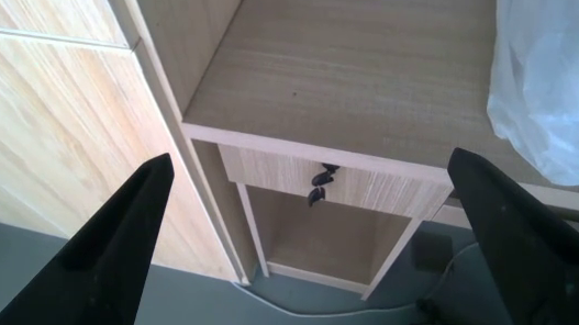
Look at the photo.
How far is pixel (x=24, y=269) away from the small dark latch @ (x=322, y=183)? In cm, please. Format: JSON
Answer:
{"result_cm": 111.3}
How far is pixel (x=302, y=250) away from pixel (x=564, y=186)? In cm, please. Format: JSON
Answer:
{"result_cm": 66.9}
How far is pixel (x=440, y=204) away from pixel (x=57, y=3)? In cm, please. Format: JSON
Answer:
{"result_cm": 46.6}
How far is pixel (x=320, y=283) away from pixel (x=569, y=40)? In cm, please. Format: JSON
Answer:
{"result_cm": 86.0}
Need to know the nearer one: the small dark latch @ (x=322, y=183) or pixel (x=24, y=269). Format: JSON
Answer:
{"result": "small dark latch @ (x=322, y=183)"}
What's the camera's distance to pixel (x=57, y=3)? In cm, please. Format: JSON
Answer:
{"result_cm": 29.1}
